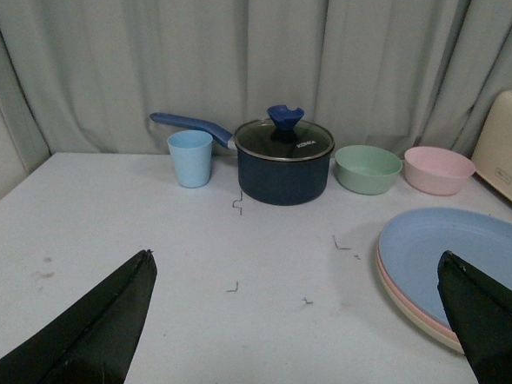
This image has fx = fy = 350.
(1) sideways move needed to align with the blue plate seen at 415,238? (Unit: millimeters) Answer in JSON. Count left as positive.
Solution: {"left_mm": -211}
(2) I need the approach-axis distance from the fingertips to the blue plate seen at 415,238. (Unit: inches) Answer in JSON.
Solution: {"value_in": 11.7}
